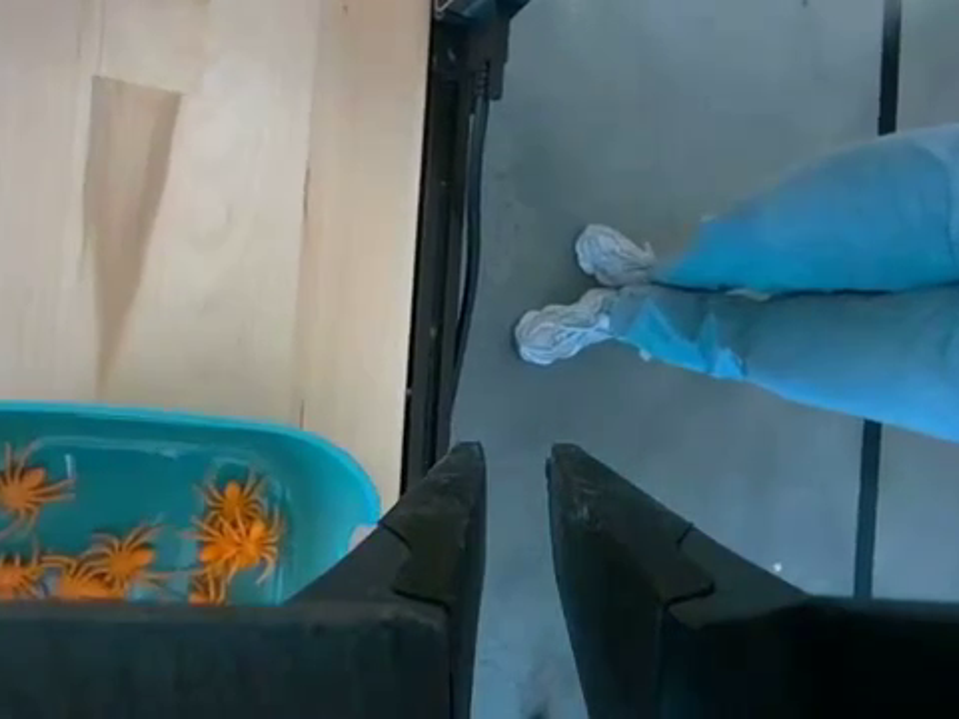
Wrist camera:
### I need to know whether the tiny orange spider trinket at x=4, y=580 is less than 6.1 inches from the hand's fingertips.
nope

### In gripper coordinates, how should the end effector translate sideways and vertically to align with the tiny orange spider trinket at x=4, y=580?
left 6.8 inches and down 3.7 inches

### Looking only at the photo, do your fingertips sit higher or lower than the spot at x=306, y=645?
higher

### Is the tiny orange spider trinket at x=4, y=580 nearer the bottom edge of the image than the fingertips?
yep

